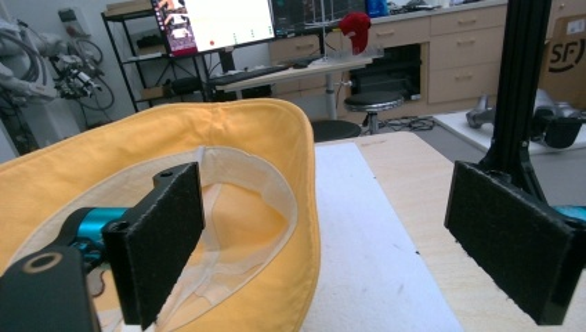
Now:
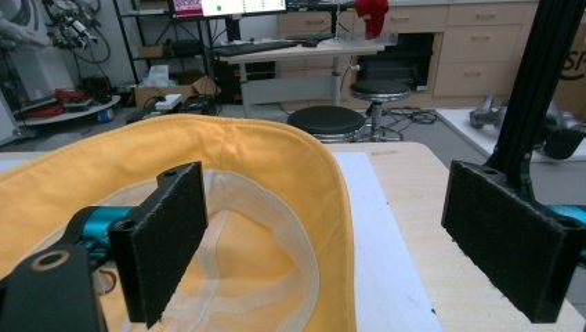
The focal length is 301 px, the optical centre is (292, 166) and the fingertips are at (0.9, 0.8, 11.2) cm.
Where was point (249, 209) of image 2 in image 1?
[239, 178]
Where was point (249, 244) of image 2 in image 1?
[242, 210]
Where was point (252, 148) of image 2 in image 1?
[236, 123]
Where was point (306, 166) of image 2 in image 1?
[281, 125]
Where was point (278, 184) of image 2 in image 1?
[260, 148]
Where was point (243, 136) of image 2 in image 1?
[228, 115]
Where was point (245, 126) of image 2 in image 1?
[229, 107]
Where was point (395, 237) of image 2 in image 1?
[383, 202]
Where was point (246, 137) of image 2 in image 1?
[231, 115]
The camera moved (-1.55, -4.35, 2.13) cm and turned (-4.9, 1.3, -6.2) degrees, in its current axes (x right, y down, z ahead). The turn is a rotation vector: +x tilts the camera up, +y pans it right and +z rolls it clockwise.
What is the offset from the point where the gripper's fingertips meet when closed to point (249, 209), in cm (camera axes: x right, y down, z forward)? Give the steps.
Same point in image 1: (239, 178)
Lens distortion: small
With the camera's turn undone = (239, 178) rotated by (4.9, -1.3, 6.2) degrees = (232, 146)
Parallax in y = 146 - 209 = -63 px
Pixels from centre = 146 - 166 = -20 px
Depth = (focal length * move down - pixels from centre * move ahead) / parallax = (301 * (-4.35) - (-20) * 2.13) / (-63) = (-1309.35 - (-42.6)) / (-63) = -1266.75 / (-63) = 20.1 cm
Right of the camera = (x - centre x) * depth / focal length = (249 - 292) * 20.1 / 301 = -2.9 cm
Down from the camera = (y - centre y) * depth / focal length = (209 - 166) * 20.1 / 301 = 2.9 cm
Offset = (right, down, depth) - fingertips = (-2.9, 2.9, 20.1) - (0.9, 0.8, 11.2) = (-3.8, 2.1, 8.9) cm
Would closing now pinch that exact spot? no
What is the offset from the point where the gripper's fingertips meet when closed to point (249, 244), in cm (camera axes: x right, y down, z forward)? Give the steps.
Same point in image 1: (242, 210)
Lens distortion: small
With the camera's turn undone = (242, 210) rotated by (4.9, -1.3, 6.2) degrees = (232, 178)
Parallax in y = 178 - 244 = -66 px
Pixels from centre = 178 - 166 = 12 px
Depth = (focal length * move down - pixels from centre * move ahead) / parallax = (301 * (-4.35) - 12 * 2.13) / (-66) = (-1309.35 - 25.56) / (-66) = -1334.91 / (-66) = 20.2 cm
Right of the camera = (x - centre x) * depth / focal length = (249 - 292) * 20.2 / 301 = -2.9 cm
Down from the camera = (y - centre y) * depth / focal length = (244 - 166) * 20.2 / 301 = 5.2 cm
Offset = (right, down, depth) - fingertips = (-2.9, 5.2, 20.2) - (0.9, 0.8, 11.2) = (-3.8, 4.4, 9.0) cm
Would closing now pinch that exact spot? no
